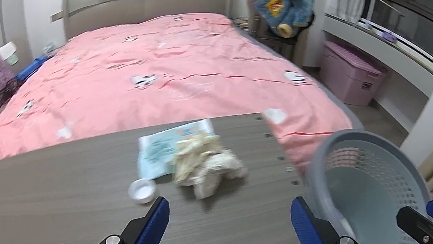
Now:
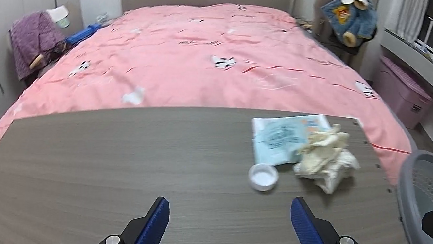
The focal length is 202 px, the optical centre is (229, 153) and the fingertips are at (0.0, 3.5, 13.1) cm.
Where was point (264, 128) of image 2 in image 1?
[148, 145]
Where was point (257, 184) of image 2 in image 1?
[135, 199]
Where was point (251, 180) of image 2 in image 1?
[131, 195]
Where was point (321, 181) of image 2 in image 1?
[194, 187]
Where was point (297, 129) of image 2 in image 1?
[172, 140]
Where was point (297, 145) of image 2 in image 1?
[170, 156]
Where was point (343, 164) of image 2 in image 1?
[212, 168]
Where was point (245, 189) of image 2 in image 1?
[129, 204]
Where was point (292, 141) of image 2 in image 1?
[167, 154]
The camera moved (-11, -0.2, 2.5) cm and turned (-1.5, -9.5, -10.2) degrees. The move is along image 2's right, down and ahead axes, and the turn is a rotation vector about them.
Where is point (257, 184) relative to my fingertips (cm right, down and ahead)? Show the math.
Same point in image 1: (135, 199)
Lens distortion: too large to triangulate
Depth ≈ 21.1 cm
Right of the camera = (x - centre x) · depth / focal length = (257 - 229) · 21.1 / 202 = 2.9 cm
Down from the camera = (y - centre y) · depth / focal length = (184 - 153) · 21.1 / 202 = 3.2 cm
Offset = (right, down, depth) - fingertips = (2.9, 3.2, 21.1) - (0.0, 3.5, 13.1) = (2.9, -0.3, 8.0) cm
Between the fingers? no
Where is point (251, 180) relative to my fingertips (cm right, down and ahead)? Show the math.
Same point in image 1: (131, 195)
Lens distortion: too large to triangulate
Depth ≈ 21.5 cm
Right of the camera = (x - centre x) · depth / focal length = (251 - 229) · 21.5 / 202 = 2.3 cm
Down from the camera = (y - centre y) · depth / focal length = (180 - 153) · 21.5 / 202 = 2.9 cm
Offset = (right, down, depth) - fingertips = (2.3, 2.9, 21.5) - (0.0, 3.5, 13.1) = (2.3, -0.6, 8.4) cm
Between the fingers? no
